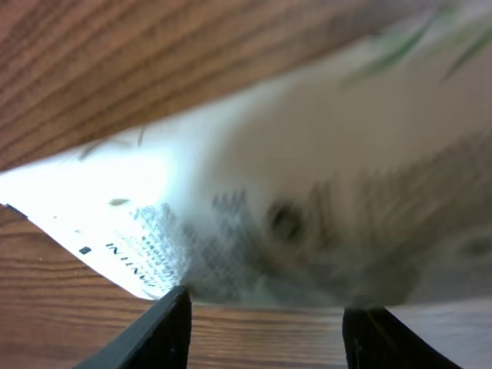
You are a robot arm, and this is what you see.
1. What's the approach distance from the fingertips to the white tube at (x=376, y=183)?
1.8 cm.
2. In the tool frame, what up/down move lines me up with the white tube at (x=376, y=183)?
Up by 3.0 cm.
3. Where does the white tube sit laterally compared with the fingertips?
Right by 3.3 cm.
